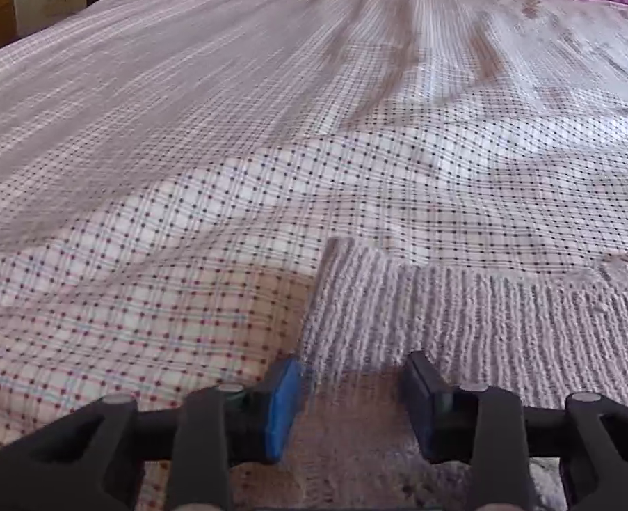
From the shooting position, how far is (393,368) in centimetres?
15.0

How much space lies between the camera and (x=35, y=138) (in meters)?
0.339

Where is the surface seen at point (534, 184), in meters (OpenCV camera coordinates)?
(0.129, -0.042, 0.281)

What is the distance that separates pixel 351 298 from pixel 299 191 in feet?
0.350

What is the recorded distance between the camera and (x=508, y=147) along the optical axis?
0.309 metres

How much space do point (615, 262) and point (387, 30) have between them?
50.5cm

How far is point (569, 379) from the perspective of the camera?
0.497ft

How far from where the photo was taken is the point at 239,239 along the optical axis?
22.8 cm

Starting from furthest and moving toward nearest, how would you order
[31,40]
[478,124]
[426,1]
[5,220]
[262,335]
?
[426,1], [31,40], [478,124], [5,220], [262,335]

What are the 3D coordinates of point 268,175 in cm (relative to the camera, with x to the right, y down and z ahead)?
(-2.3, -4.1, 26.3)

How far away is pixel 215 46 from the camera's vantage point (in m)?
0.558

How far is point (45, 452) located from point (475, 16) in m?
0.843

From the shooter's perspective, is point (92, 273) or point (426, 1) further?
point (426, 1)

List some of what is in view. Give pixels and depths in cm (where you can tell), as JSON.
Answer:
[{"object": "pale lilac knitted sweater", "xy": [584, 328], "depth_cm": 17.5}, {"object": "pink checked sheet", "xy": [202, 147]}]

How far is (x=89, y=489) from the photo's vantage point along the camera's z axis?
65mm

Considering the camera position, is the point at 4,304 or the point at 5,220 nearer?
the point at 4,304

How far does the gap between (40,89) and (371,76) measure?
322 mm

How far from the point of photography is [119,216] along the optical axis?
229 mm
